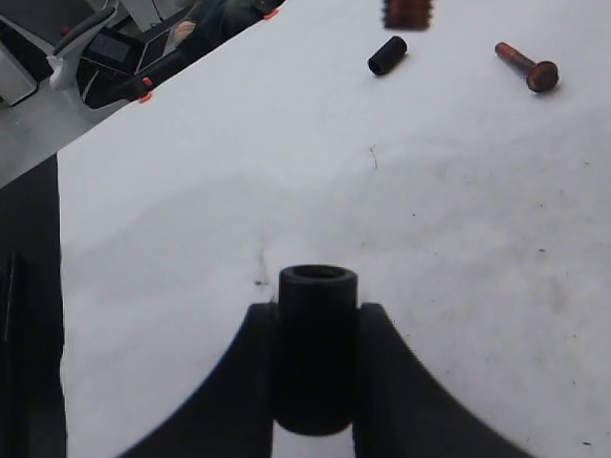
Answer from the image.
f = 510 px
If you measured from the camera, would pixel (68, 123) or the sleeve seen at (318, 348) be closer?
From the camera's viewpoint, the closer of pixel (68, 123) and the sleeve seen at (318, 348) is the sleeve seen at (318, 348).
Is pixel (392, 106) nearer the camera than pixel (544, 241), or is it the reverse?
Between pixel (392, 106) and pixel (544, 241), the one closer to the camera is pixel (544, 241).
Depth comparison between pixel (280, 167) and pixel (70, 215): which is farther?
As for pixel (280, 167) and pixel (70, 215), the farther away is pixel (70, 215).
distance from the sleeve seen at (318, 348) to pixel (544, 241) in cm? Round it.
The Euclidean distance from the sleeve seen at (318, 348) to pixel (544, 241) measures 19 centimetres.
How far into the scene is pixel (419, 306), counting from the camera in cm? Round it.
Pixel (419, 306) sits 26 centimetres from the camera.
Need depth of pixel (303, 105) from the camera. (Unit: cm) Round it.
Judging by eye, pixel (303, 105) is 46 centimetres from the camera.
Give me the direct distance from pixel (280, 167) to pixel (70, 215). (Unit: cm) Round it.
Pixel (280, 167) and pixel (70, 215) are 23 centimetres apart.
